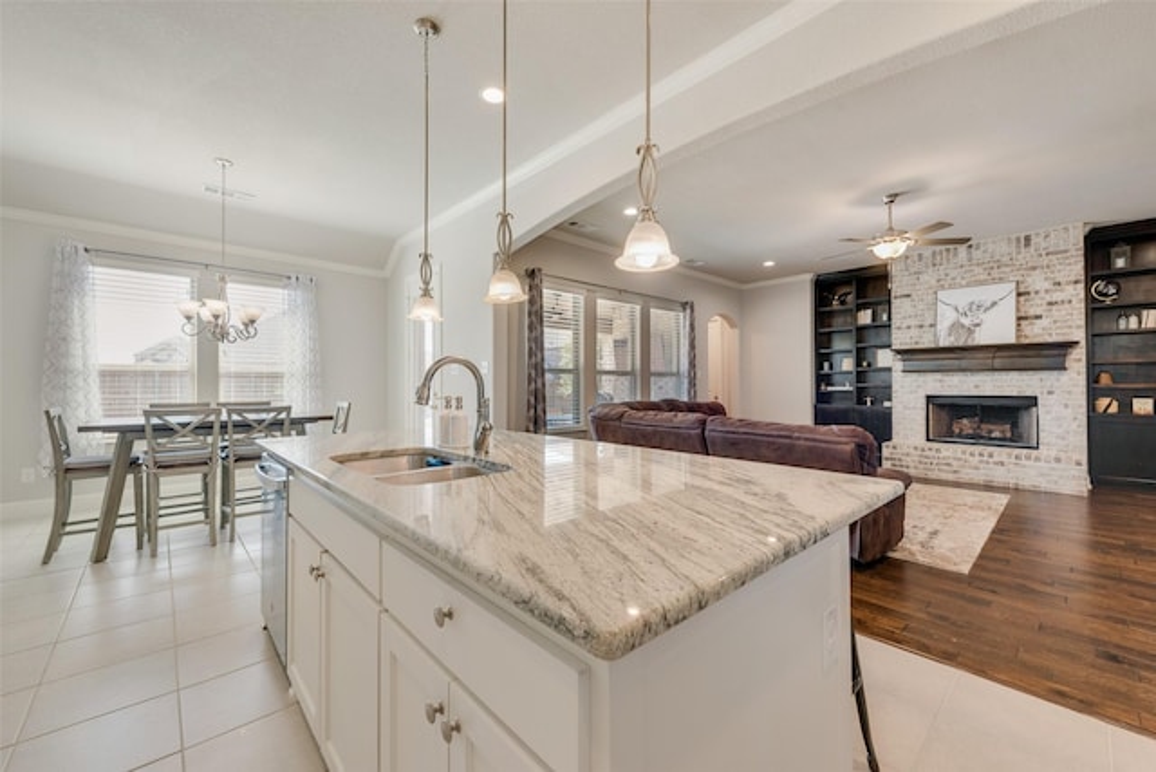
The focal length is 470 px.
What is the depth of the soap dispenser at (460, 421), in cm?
207.2
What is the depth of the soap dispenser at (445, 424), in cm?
206.1
